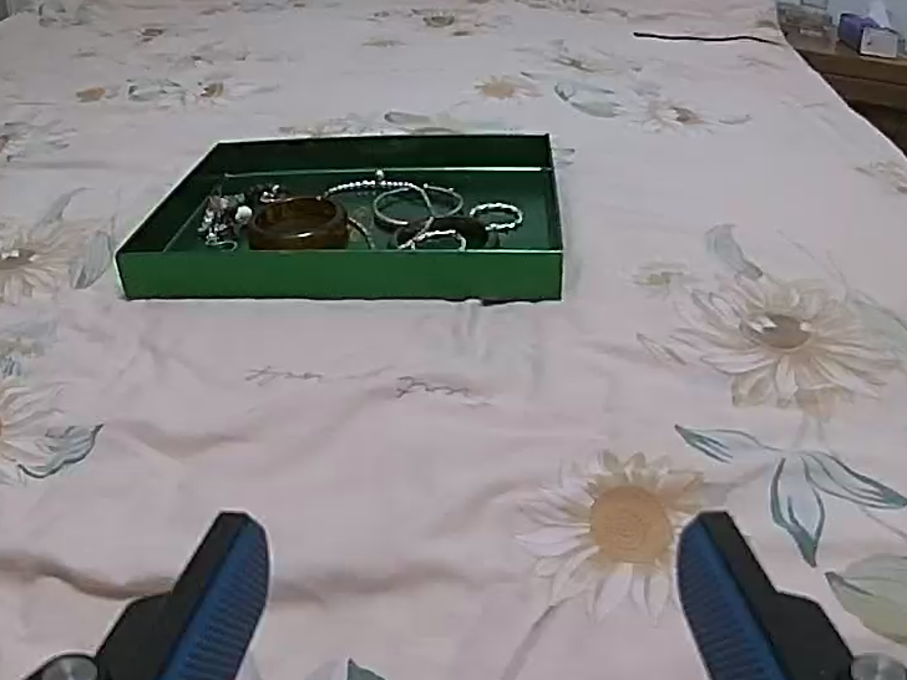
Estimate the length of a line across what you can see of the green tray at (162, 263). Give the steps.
True size ≈ 31.1 cm
Edge pixels: (148, 217), (560, 217)
Size in the image = 560 - 148 = 412 px
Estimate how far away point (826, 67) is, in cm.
149.3
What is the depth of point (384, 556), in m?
0.309
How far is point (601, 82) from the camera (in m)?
0.893
